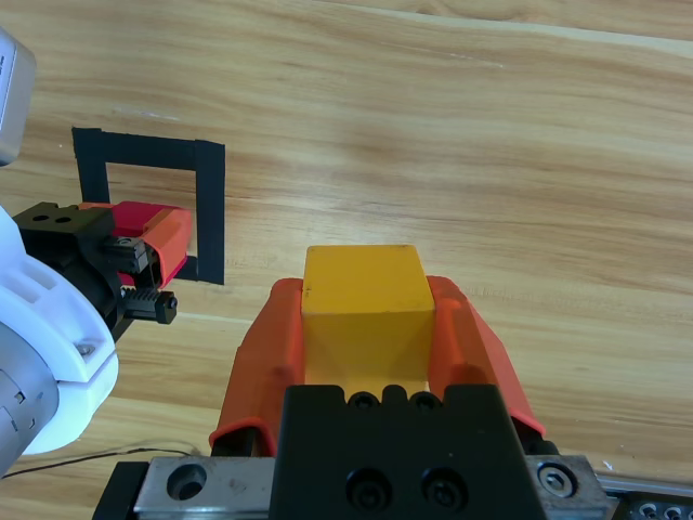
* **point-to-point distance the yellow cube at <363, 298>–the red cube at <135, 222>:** 17 cm
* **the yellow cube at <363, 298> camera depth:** 13 cm
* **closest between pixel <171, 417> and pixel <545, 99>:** Pixel <545, 99>
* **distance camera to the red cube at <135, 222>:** 24 cm
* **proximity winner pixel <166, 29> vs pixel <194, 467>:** Pixel <194, 467>
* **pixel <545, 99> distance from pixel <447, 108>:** 6 cm
